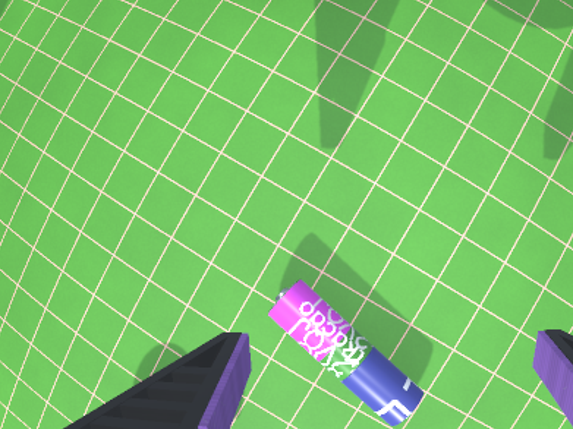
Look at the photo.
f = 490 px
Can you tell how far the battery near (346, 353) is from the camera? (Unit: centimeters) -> 13.0 cm.
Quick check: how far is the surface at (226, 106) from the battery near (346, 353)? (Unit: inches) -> 3.4 in.
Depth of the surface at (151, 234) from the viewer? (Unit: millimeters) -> 157 mm.
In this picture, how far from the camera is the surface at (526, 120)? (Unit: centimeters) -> 14.2 cm.
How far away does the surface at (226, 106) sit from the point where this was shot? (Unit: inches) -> 6.2 in.
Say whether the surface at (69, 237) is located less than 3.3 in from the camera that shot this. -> No.
